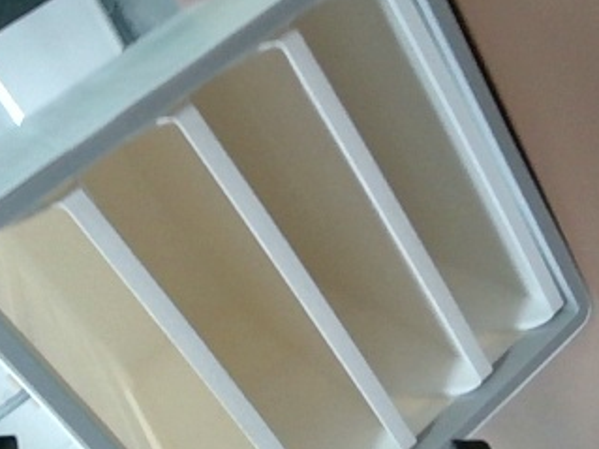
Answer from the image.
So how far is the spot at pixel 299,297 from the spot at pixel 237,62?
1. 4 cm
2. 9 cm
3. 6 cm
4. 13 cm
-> 4
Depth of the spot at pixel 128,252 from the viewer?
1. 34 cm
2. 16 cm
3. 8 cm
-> 1
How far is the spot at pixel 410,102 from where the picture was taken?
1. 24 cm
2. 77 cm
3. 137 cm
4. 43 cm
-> 4
